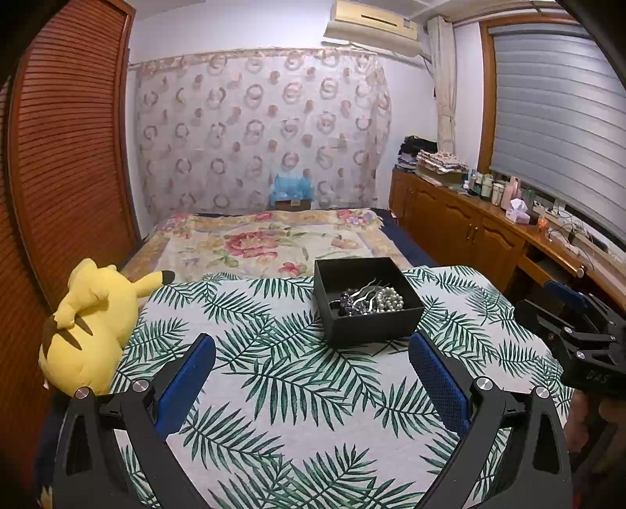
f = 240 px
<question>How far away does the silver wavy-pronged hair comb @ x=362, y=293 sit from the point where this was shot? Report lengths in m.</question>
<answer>0.35 m</answer>
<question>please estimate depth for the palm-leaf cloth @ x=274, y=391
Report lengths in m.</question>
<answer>0.24 m</answer>
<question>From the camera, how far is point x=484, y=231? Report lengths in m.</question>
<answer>1.17 m</answer>
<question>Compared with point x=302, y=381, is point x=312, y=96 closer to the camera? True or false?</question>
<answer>false</answer>
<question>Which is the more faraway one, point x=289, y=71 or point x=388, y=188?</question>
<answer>point x=388, y=188</answer>
